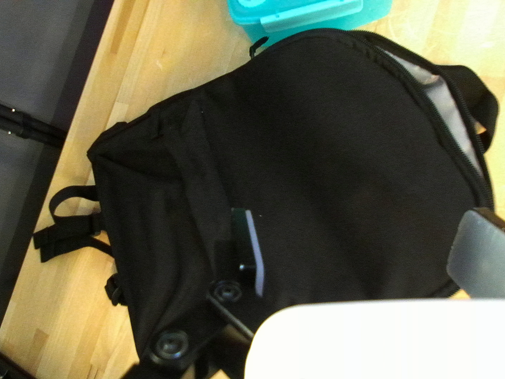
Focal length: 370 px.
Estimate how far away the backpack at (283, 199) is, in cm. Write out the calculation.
Physical size ≈ 42.8 cm
Edge pixels: (116, 265), (496, 116)
Size in the image = √((496 − 116)² + (265 − 116)²) = 408 px
Distance = focal length × physical size / size in the image = 370 × 42.8 / 408 = 38.8 cm
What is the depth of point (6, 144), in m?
0.668
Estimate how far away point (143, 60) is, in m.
0.563
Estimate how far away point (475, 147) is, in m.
0.320
